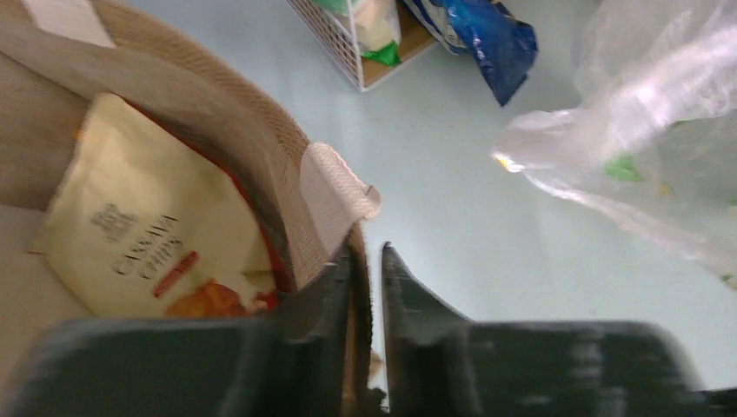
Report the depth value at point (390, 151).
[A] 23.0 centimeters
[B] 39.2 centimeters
[B]
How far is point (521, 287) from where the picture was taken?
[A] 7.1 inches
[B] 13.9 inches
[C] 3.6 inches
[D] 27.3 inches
[B]
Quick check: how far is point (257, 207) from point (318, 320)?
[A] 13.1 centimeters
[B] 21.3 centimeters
[B]
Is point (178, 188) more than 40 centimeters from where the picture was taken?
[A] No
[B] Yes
[A]
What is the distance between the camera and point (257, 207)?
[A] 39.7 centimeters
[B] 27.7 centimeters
[B]
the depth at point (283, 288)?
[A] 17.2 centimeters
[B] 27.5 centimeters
[B]
